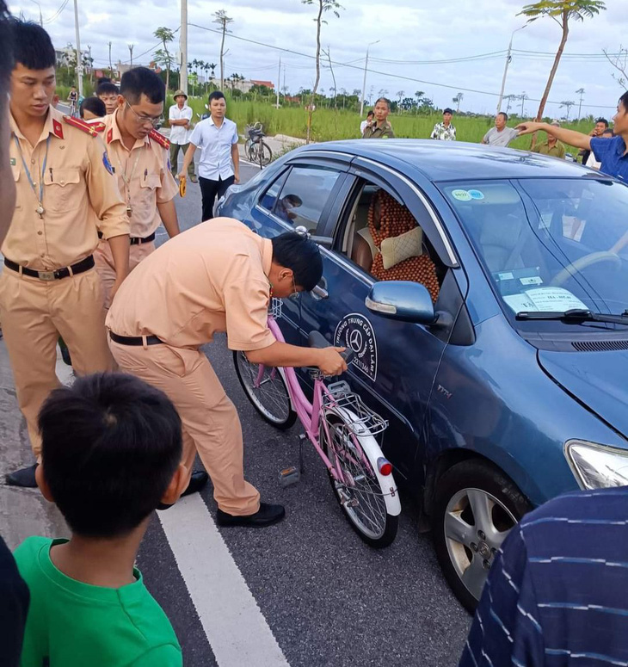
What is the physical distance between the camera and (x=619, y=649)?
0.58 metres

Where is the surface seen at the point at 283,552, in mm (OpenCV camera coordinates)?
(-137, 981, 2488)

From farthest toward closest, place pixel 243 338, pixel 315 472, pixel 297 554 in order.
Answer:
pixel 315 472
pixel 297 554
pixel 243 338

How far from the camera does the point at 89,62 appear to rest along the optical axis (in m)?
60.6

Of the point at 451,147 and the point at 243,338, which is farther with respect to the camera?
the point at 451,147

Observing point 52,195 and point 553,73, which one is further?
point 553,73

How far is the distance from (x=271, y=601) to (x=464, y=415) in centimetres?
108

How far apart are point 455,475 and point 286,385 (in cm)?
120

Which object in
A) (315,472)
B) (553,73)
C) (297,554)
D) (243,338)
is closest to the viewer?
(243,338)

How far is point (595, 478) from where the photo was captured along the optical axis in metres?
1.63

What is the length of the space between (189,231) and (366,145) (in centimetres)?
141

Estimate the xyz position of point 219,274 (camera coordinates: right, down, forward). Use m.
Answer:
(-0.36, -0.22, 2.11)

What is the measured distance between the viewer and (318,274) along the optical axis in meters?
2.26

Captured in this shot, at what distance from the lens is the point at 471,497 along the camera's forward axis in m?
2.06

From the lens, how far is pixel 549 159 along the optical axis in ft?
10.4

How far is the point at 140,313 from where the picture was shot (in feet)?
7.39

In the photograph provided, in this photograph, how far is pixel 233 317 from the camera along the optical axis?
210 centimetres

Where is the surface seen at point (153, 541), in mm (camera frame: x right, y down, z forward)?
(-731, 949, 2525)

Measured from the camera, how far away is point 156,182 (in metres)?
3.59

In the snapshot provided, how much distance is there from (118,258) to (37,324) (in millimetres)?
501

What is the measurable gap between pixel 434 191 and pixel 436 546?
1.55 m

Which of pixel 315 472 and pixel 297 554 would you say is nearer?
pixel 297 554

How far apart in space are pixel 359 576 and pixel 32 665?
1542 millimetres
